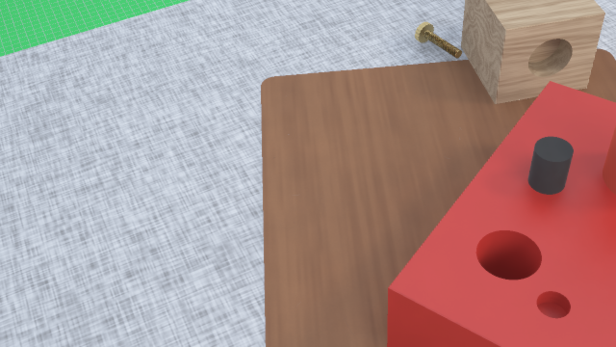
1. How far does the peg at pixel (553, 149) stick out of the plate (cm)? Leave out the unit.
2.1
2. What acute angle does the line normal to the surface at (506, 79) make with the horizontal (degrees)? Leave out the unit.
0
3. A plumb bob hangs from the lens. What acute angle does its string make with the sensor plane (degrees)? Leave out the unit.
44
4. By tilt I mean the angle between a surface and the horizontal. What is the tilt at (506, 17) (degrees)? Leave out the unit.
0
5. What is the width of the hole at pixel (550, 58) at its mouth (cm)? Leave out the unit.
2.8
